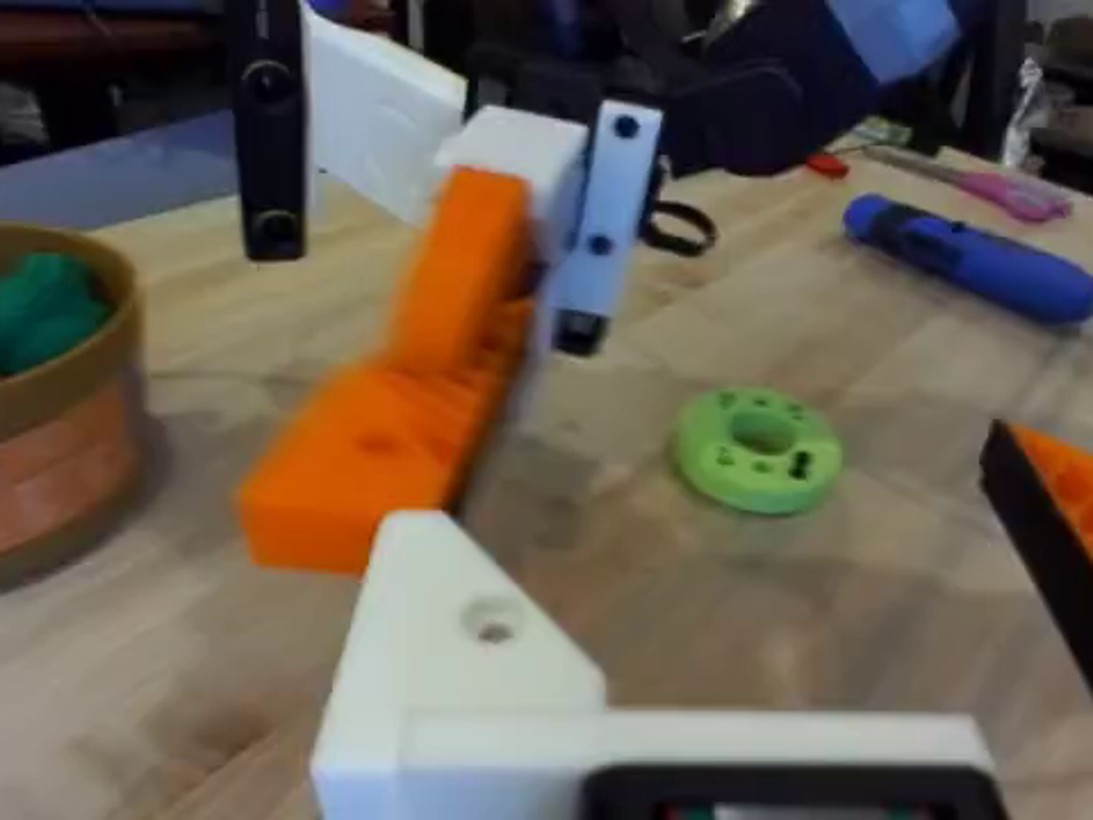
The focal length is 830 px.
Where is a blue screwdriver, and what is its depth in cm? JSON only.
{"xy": [971, 256], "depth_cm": 63.3}
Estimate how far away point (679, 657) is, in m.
0.346
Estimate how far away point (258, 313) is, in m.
0.510
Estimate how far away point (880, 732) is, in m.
0.085
